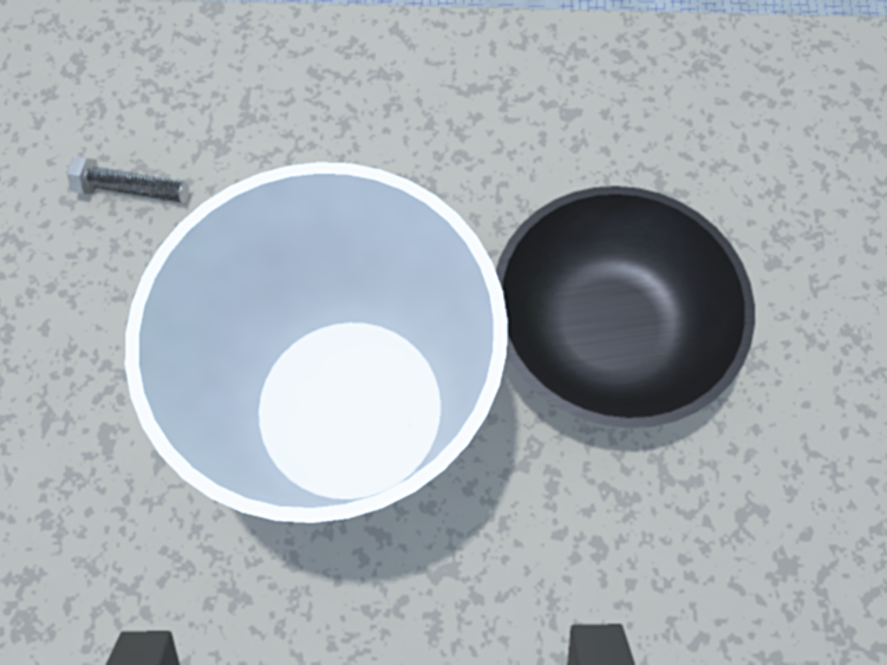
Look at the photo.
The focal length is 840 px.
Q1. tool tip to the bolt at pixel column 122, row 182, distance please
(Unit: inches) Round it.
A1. 8 in

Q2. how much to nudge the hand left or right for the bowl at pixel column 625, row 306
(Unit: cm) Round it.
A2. Right 7 cm

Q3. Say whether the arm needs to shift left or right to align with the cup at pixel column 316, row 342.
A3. Left

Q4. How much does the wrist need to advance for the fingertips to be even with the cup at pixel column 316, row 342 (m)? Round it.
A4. 0.15 m

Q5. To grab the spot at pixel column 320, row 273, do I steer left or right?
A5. Left

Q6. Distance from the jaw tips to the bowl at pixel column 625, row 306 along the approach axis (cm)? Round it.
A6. 15 cm

